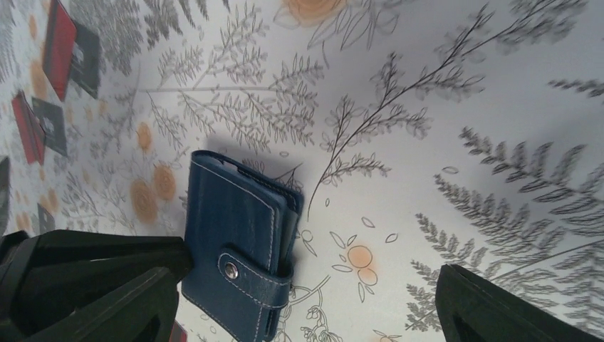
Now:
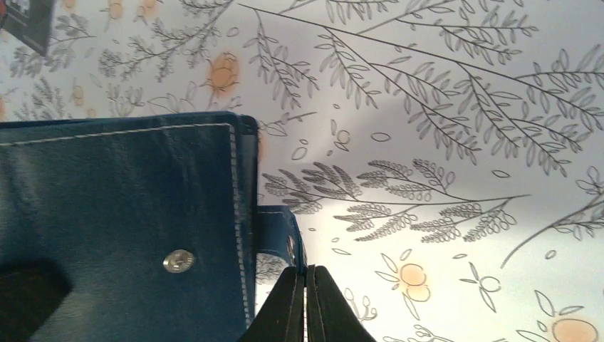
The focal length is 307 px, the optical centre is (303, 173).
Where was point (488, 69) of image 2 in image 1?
[254, 88]
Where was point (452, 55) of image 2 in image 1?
[236, 86]
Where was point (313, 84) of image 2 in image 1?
[183, 128]
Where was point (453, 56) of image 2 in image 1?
[237, 86]
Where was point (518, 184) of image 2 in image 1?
[294, 158]
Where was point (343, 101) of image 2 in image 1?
[199, 134]
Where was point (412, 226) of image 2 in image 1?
hidden
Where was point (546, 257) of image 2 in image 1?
[326, 204]
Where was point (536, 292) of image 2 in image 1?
[330, 232]
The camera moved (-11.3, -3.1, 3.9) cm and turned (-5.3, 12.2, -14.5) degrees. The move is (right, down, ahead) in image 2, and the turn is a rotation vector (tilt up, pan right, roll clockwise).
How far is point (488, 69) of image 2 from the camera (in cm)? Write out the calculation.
Same point in image 1: (254, 88)
Lens distortion: small
Corrected for the turn = (254, 88) rotated by (5.3, -12.2, 14.5) degrees = (211, 32)
Shift in x = 211 - 488 = -277 px
Pixels from centre = 211 - 303 = -92 px
Depth = (focal length * move right - pixels from centre * move ahead) / shift = (307 * (-11.3) - (-92) * 3.9) / (-277) = (-3469.1 - (-358.8)) / (-277) = -3110.3 / (-277) = 11.2 cm
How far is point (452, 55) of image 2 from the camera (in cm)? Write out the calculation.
Same point in image 1: (236, 86)
Lens distortion: small
Corrected for the turn = (236, 86) rotated by (5.3, -12.2, 14.5) degrees = (191, 23)
Shift in x = 191 - 452 = -261 px
Pixels from centre = 191 - 303 = -112 px
Depth = (focal length * move right - pixels from centre * move ahead) / shift = (307 * (-11.3) - (-112) * 3.9) / (-261) = (-3469.1 - (-436.8)) / (-261) = -3032.3 / (-261) = 11.6 cm
